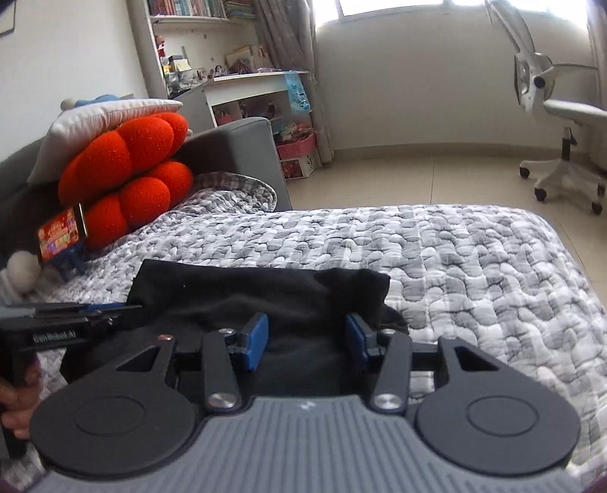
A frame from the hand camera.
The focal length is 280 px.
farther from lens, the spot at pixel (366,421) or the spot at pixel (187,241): The spot at pixel (187,241)
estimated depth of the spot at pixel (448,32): 124.6 centimetres
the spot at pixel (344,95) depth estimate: 181.9 centimetres
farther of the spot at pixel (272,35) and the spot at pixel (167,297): The spot at pixel (272,35)
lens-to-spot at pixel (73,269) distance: 44.4 centimetres
